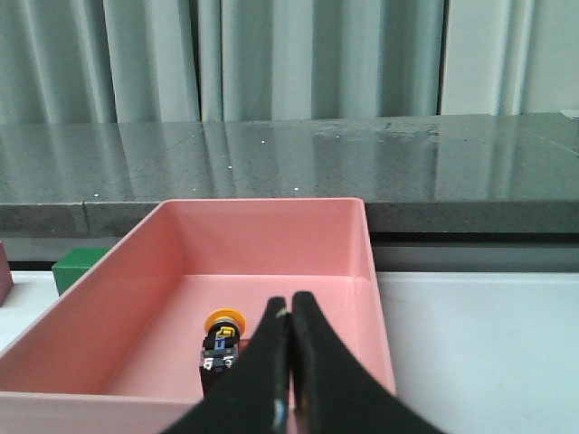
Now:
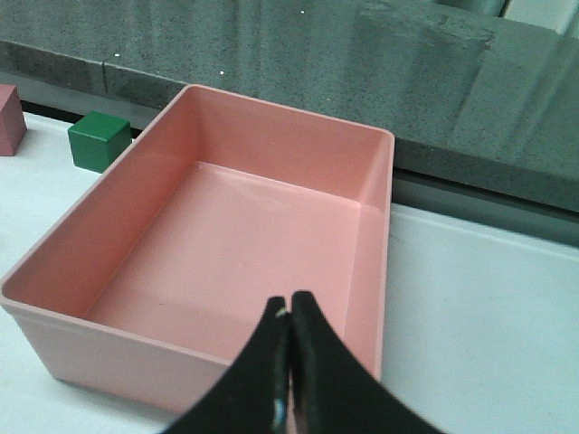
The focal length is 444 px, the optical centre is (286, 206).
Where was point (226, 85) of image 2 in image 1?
[200, 196]
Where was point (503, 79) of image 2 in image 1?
[453, 150]
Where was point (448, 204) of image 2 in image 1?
[438, 260]
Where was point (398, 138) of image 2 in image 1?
[367, 203]
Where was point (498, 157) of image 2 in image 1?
[465, 199]
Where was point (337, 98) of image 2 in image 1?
[305, 186]
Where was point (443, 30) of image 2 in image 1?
[390, 131]
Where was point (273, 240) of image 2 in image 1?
hidden
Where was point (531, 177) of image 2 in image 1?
[503, 210]
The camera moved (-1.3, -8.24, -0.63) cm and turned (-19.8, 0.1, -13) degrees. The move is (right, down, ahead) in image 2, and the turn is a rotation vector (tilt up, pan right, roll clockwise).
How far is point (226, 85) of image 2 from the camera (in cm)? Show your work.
Same point in image 1: (200, 196)
Lens distortion: small
Without the rotation = (200, 196) rotated by (19.8, -0.1, 13) degrees = (216, 15)
Disparity in y = 15 - 85 = -70 px
Pixels from centre = 15 - 206 = -191 px
Depth = (focal length * move down - pixels from centre * move ahead) / disparity = (444 * (-8.24) - (-191) * (-0.63)) / (-70) = (-3658.56 - 120.33) / (-70) = -3778.89 / (-70) = 54.0 cm
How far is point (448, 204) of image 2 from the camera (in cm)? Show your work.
Same point in image 1: (438, 260)
Lens distortion: small
Without the rotation = (438, 260) rotated by (19.8, -0.1, 13) degrees = (439, 139)
Disparity in y = 139 - 204 = -65 px
Pixels from centre = 139 - 206 = -67 px
Depth = (focal length * move down - pixels from centre * move ahead) / disparity = (444 * (-8.24) - (-67) * (-0.63)) / (-65) = (-3658.56 - 42.21) / (-65) = -3700.77 / (-65) = 56.9 cm
